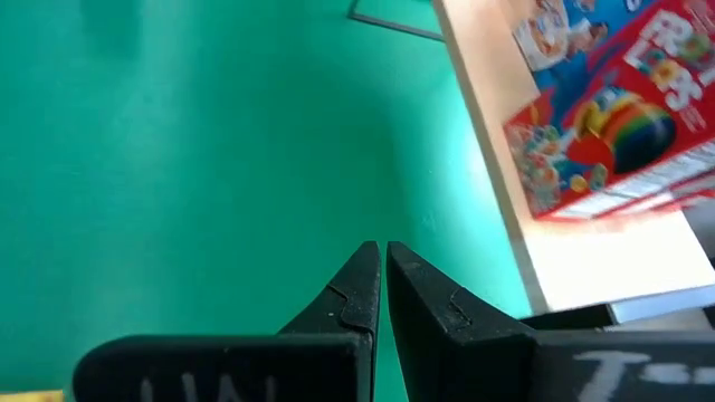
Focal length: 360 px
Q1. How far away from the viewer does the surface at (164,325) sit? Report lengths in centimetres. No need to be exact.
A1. 25 cm

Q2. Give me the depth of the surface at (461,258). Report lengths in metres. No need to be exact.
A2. 0.38 m

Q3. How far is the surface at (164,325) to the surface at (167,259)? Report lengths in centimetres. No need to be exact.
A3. 5 cm

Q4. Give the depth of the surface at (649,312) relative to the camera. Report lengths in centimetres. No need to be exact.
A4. 18 cm

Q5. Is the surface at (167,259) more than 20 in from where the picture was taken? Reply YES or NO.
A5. NO

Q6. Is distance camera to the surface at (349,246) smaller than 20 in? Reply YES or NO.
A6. YES

